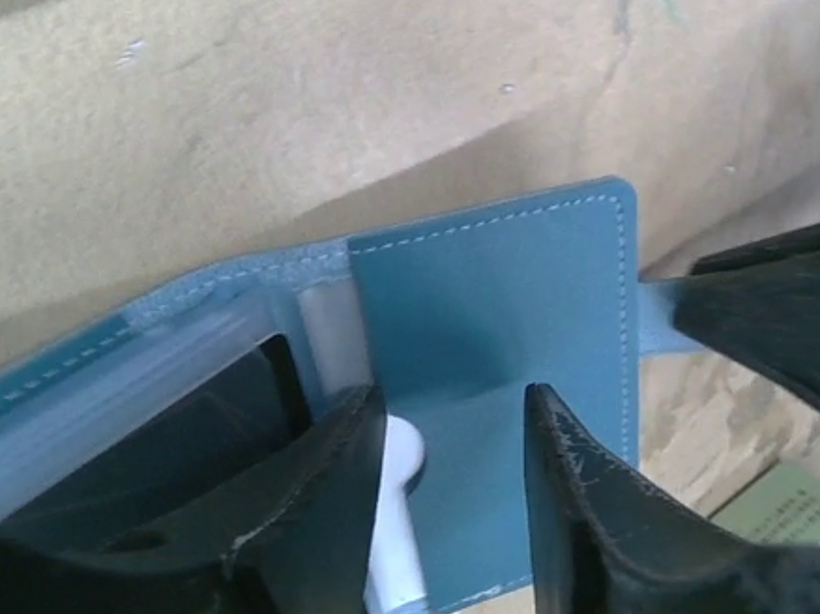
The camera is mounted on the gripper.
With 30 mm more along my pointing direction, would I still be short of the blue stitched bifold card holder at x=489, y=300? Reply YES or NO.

NO

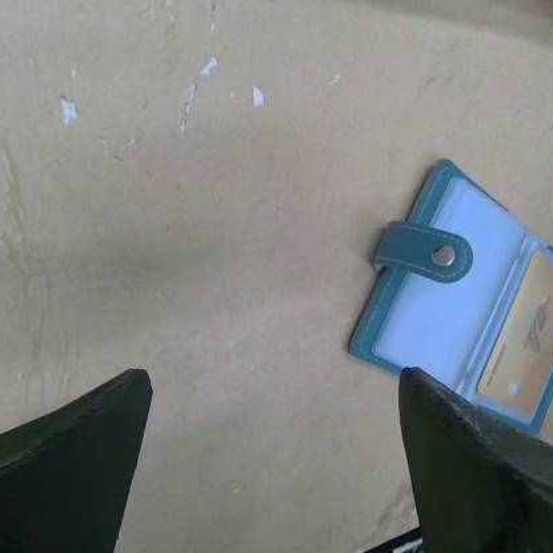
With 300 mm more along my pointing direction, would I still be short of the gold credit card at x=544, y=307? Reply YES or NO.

NO

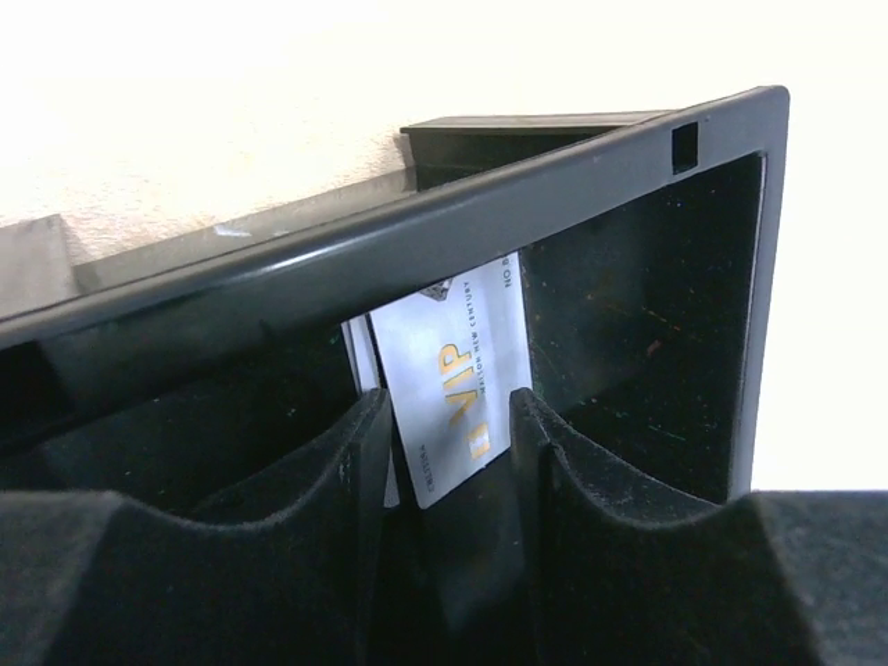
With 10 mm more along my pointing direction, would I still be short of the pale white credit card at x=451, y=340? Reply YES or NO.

YES

